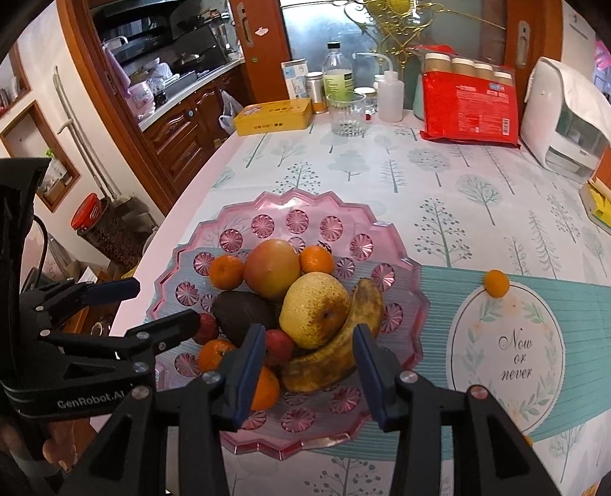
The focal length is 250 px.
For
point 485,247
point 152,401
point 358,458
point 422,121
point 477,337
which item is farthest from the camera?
point 422,121

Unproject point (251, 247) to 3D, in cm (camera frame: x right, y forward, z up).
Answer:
(-6.7, 30.2, 0.1)

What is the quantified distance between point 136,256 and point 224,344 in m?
1.290

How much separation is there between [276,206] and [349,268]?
11.5 centimetres

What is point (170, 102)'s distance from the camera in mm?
1076

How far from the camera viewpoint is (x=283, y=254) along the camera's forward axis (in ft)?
0.793

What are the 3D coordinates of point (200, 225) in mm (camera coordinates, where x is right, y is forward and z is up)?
(-128, 283, 30)

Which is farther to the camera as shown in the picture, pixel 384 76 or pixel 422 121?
pixel 422 121

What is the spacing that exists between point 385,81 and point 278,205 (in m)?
0.424

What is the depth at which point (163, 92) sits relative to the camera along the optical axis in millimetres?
1032

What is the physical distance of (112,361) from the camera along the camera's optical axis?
0.077 metres

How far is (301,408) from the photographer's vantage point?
0.180 m

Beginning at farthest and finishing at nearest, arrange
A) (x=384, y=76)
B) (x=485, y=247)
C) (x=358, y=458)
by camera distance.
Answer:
1. (x=384, y=76)
2. (x=485, y=247)
3. (x=358, y=458)

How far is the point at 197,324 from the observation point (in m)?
0.143

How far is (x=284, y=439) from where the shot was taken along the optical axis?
14.4 centimetres

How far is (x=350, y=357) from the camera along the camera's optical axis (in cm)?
18.0

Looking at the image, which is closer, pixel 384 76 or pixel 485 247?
pixel 485 247

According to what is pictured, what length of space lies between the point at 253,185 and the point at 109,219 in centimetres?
102.0

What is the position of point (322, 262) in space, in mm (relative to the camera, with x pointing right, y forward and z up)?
(17, 251, -15)

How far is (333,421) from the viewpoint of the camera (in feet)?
0.501

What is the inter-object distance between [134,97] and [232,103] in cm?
83.3

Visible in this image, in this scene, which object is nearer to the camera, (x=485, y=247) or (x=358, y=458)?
(x=358, y=458)

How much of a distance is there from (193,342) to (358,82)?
0.697 meters
